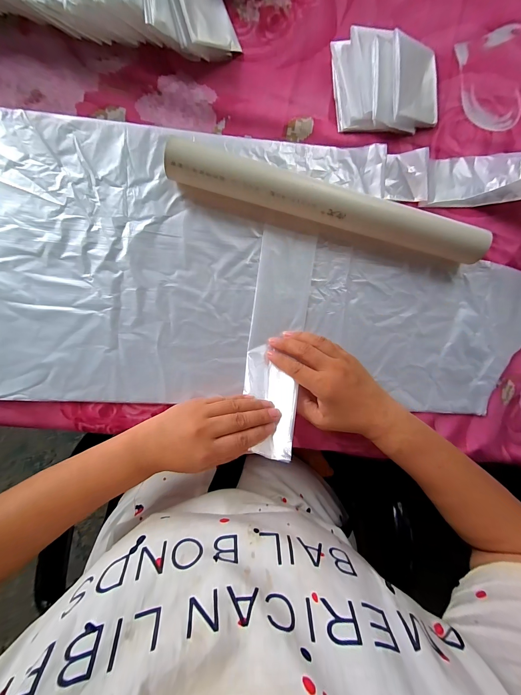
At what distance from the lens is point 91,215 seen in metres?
0.296

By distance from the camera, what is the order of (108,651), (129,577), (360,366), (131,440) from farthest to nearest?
(360,366) > (131,440) > (129,577) > (108,651)

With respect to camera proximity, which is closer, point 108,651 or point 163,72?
point 108,651

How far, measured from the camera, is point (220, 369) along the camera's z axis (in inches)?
12.46

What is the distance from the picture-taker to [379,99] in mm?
296

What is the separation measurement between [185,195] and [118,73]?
0.452 ft

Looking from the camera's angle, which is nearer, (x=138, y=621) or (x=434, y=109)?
(x=138, y=621)

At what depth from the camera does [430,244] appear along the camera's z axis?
304 millimetres

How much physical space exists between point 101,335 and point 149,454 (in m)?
0.143

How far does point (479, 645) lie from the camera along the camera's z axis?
0.196 meters

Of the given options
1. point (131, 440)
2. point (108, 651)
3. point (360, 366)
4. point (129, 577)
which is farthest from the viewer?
point (360, 366)

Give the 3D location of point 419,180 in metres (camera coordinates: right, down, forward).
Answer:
(0.182, -0.191, 0.311)

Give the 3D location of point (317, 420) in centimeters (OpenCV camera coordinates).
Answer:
(6.2, 7.9, 29.4)

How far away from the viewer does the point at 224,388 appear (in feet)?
1.035

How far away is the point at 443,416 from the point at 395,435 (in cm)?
11.7

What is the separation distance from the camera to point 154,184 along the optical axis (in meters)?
0.300

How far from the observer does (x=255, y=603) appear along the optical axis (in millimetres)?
185

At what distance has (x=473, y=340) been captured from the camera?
0.336 meters

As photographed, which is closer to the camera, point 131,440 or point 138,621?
point 138,621

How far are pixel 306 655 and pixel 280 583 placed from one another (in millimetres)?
40

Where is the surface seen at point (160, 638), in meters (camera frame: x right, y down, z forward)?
(-0.063, 0.183, 0.170)

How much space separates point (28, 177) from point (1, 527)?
334 millimetres

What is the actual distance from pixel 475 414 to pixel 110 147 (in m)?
0.526
